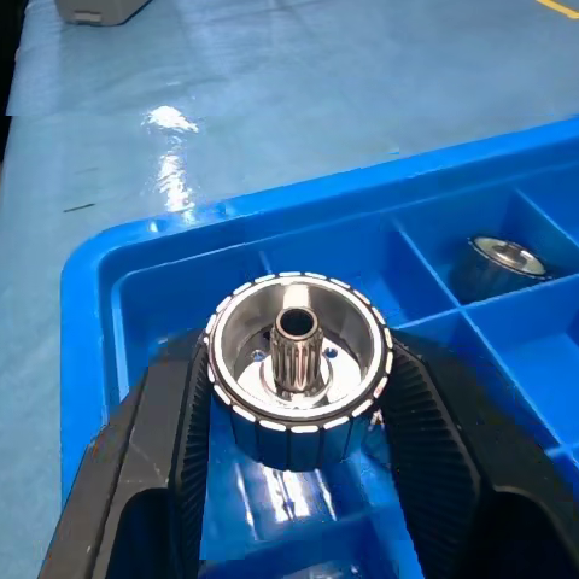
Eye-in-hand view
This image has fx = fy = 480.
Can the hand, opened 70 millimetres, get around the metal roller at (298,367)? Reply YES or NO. YES.
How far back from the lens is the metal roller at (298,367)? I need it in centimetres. ~8.6 centimetres.
